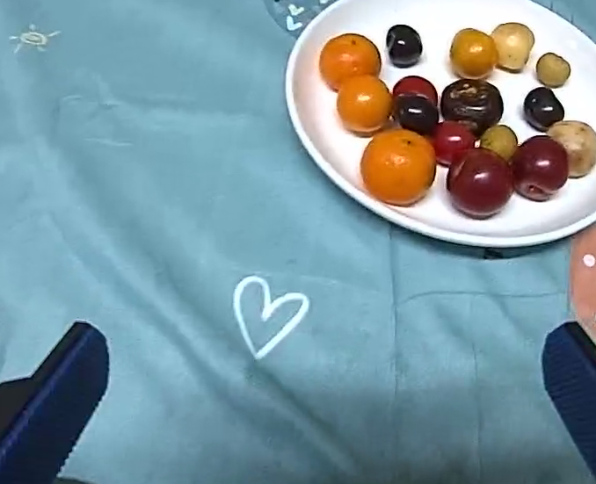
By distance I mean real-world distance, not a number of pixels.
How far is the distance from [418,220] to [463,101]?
0.337 feet

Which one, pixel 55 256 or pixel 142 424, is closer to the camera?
pixel 142 424

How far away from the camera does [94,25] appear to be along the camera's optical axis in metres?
0.425

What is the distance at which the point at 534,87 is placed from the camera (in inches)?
13.77

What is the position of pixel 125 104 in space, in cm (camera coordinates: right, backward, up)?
(-13.0, -38.1, 10.0)

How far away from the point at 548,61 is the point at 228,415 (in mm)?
335

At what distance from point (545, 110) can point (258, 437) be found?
282 millimetres

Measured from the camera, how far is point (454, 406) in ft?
0.896

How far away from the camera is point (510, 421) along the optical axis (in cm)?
26.5

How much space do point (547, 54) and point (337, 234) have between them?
22.1 centimetres

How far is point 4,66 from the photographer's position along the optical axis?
40.2 cm

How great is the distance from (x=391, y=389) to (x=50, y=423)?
21.9 centimetres

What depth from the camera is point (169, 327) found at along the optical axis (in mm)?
298

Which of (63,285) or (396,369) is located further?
(63,285)

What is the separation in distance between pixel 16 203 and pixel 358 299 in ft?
0.780

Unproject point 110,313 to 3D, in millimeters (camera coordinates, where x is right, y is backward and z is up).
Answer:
(-110, -302, -44)

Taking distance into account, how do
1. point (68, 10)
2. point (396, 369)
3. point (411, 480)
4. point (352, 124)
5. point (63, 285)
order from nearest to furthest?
1. point (411, 480)
2. point (396, 369)
3. point (63, 285)
4. point (352, 124)
5. point (68, 10)

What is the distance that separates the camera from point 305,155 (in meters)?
0.354

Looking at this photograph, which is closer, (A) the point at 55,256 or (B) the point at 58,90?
(A) the point at 55,256

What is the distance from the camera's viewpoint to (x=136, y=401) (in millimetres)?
278

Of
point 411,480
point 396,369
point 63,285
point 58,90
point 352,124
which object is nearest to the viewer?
point 411,480

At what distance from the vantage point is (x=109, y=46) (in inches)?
16.21

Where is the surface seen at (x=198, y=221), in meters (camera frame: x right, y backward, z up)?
(-0.062, -0.334, 0.012)
